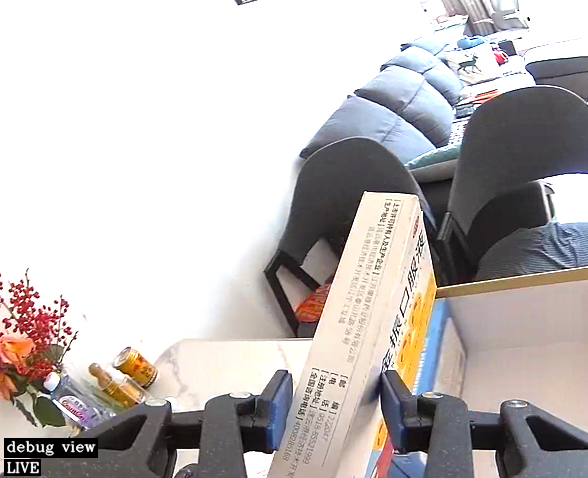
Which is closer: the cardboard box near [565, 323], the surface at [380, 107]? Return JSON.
{"estimate": "cardboard box near [565, 323]"}
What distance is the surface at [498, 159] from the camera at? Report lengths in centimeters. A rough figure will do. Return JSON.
{"estimate_cm": 82}
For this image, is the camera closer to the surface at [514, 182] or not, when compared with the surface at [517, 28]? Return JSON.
{"estimate": true}
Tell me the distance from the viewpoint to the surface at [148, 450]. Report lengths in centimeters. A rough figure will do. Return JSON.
{"estimate_cm": 6}
